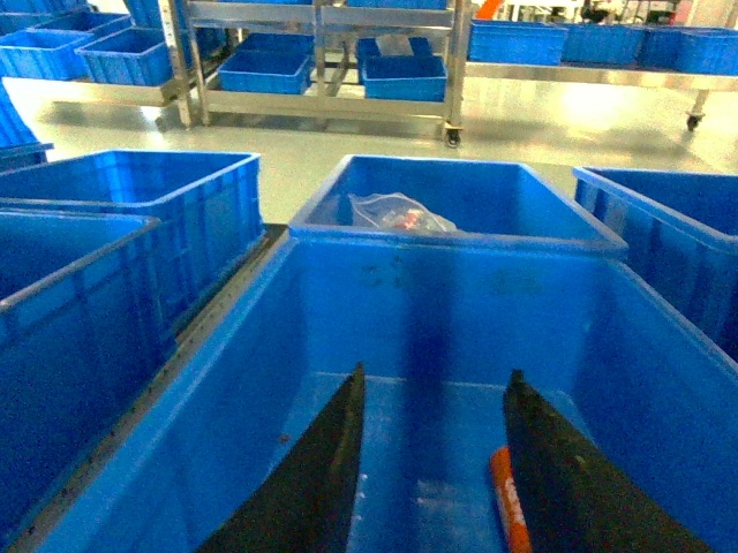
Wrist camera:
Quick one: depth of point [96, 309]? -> The depth is 40.1 centimeters.
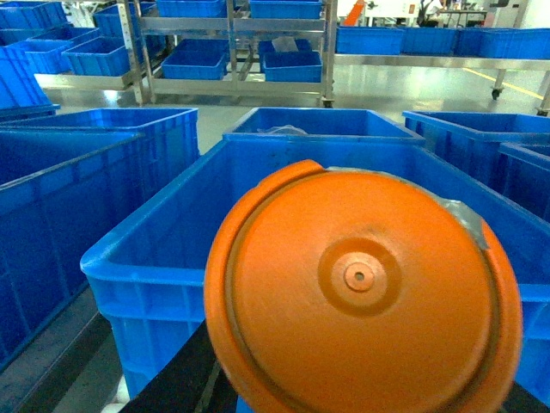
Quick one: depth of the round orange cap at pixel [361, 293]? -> The depth is 6.5 centimeters.
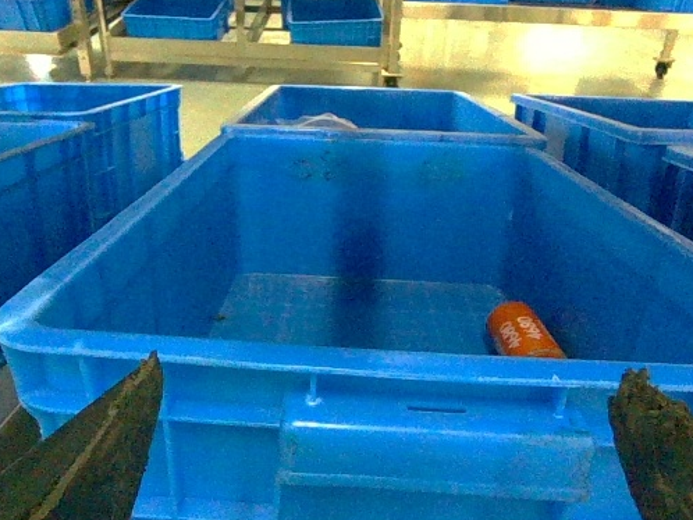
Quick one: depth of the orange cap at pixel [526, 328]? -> The depth is 46.4 centimeters.
